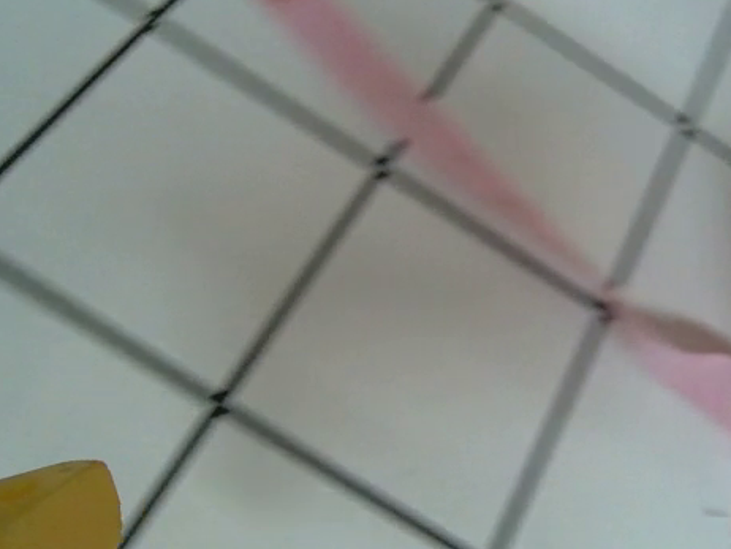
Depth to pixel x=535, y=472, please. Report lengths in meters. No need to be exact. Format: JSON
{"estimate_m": 0.21}

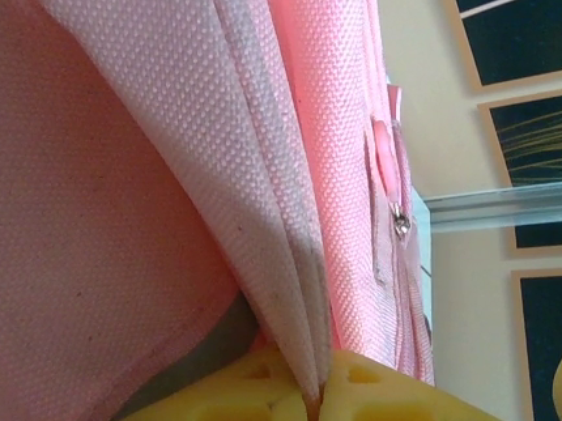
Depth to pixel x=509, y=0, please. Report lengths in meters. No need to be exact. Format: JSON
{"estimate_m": 0.41}

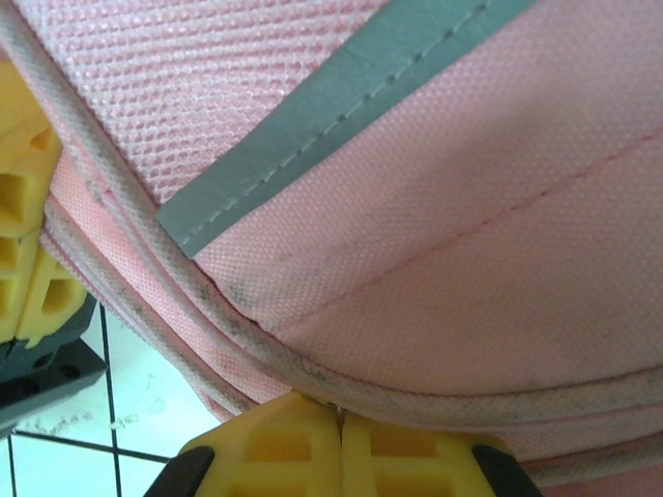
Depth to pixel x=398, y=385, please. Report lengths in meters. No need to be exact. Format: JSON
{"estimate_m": 0.07}

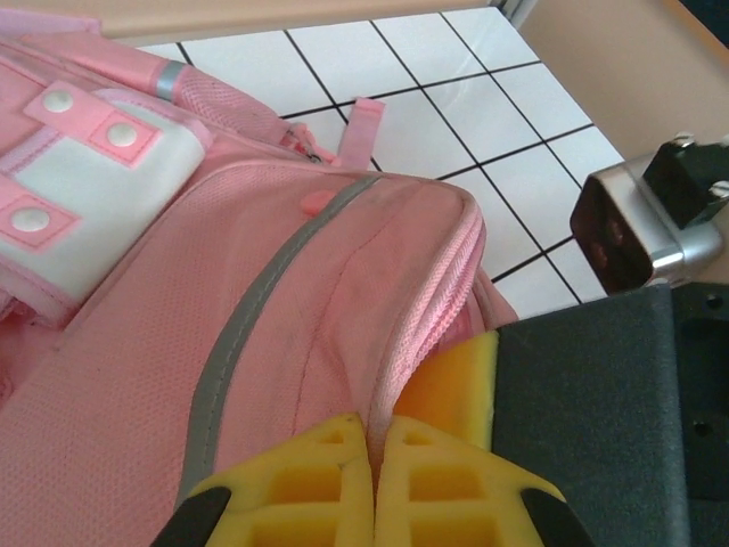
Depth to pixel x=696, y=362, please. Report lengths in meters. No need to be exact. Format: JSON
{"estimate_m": 0.09}

